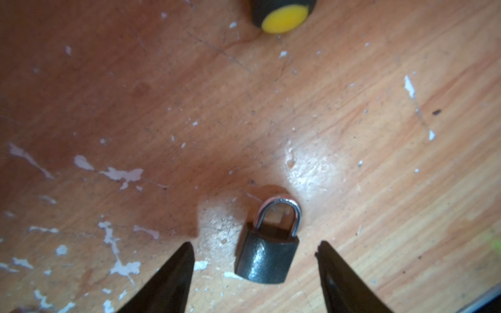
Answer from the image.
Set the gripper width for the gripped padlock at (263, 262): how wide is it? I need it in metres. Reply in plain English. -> For the gripped padlock at (263, 262), the width is 0.030 metres.
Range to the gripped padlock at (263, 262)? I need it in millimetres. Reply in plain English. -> Along the camera's viewing axis, the gripped padlock at (263, 262) is 100 millimetres out.
